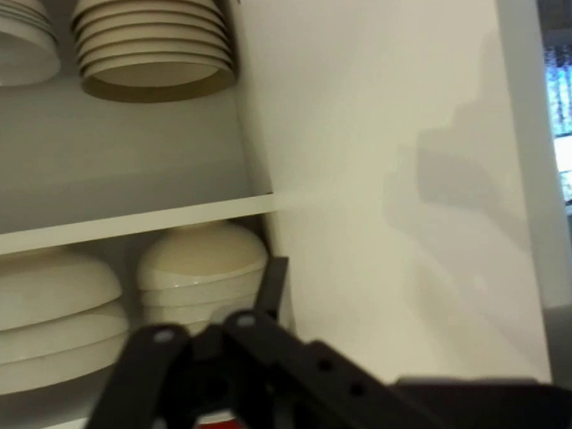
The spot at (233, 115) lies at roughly 78 cm from the camera.
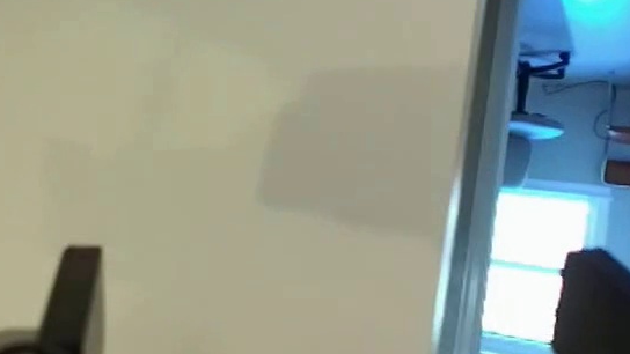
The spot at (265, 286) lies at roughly 22 cm from the camera.
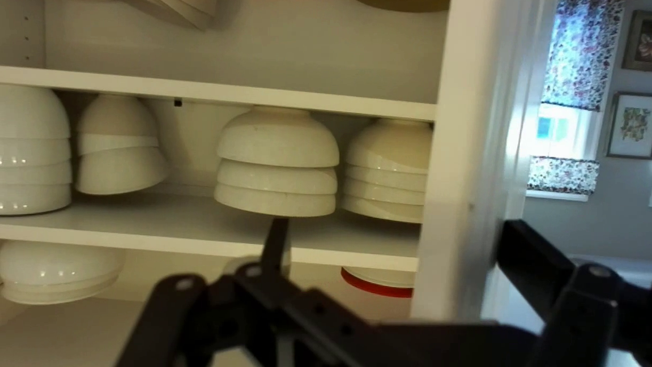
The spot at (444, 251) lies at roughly 14 cm from the camera.
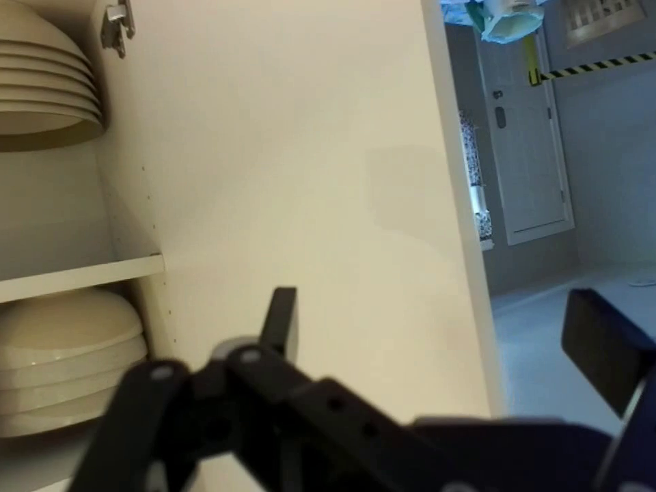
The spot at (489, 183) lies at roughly 417 cm from the camera.
